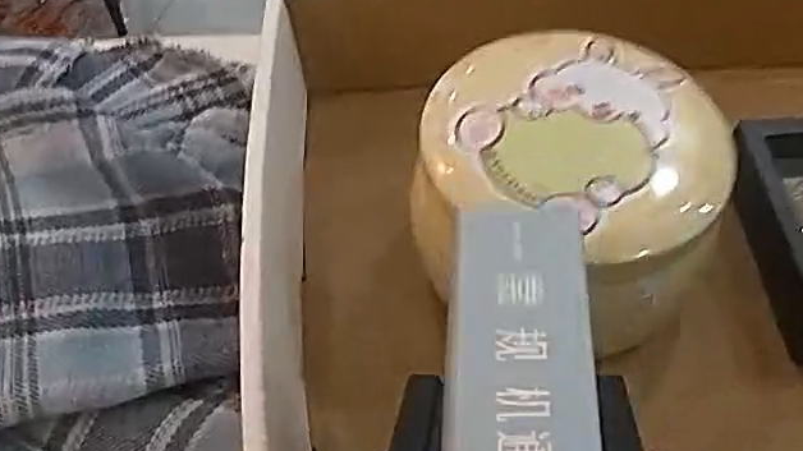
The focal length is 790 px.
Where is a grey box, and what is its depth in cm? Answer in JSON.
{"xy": [524, 420], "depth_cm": 9.0}
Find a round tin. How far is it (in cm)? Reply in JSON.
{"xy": [582, 165], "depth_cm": 15.9}
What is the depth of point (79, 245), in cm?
17.7
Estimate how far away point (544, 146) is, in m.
0.161
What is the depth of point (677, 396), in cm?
17.9
